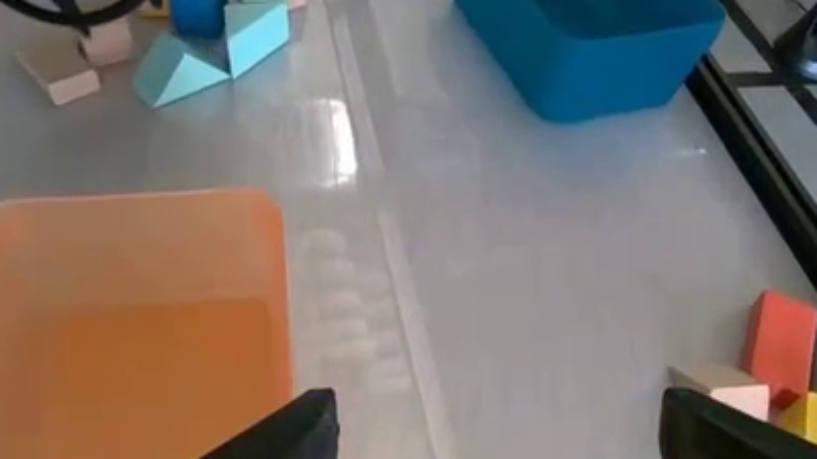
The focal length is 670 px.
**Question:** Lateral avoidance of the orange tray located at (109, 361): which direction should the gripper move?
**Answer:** Right.

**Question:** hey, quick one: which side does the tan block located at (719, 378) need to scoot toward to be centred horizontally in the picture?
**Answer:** Left.

